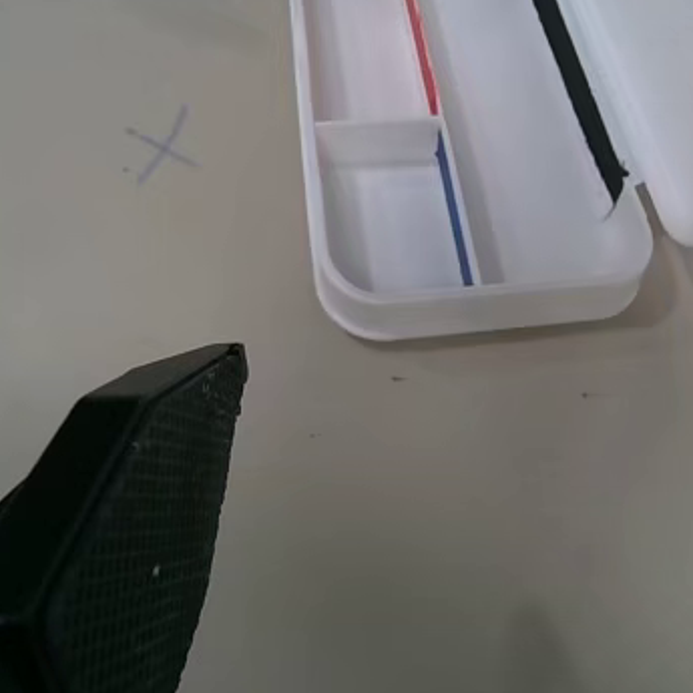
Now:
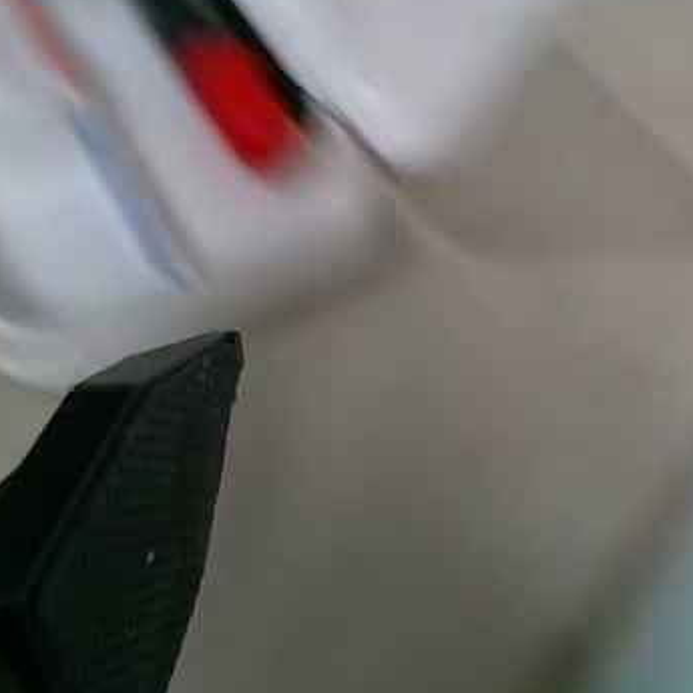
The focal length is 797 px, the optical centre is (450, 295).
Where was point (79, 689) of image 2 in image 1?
on the gripper
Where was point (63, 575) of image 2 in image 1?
on the gripper
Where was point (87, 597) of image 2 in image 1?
on the gripper
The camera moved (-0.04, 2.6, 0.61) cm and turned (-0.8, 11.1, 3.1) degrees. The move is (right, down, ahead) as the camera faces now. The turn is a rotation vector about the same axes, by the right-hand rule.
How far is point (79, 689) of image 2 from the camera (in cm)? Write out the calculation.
Same point in image 1: it moves with the camera, so can't triangulate
Depth by eye ≈ 6.1 cm
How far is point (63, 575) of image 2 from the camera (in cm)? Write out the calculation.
Same point in image 1: it moves with the camera, so can't triangulate
Depth by eye ≈ 5.8 cm
